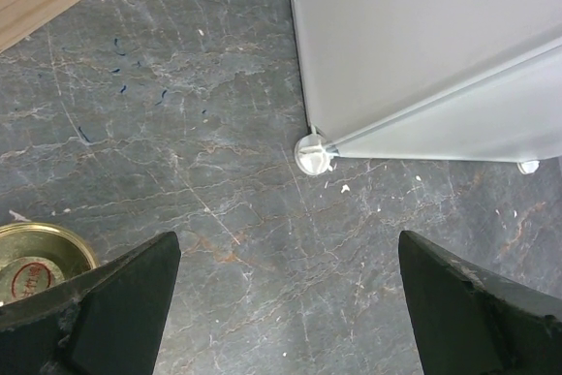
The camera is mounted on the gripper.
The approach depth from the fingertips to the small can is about 0.4 in.
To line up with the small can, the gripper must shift left.
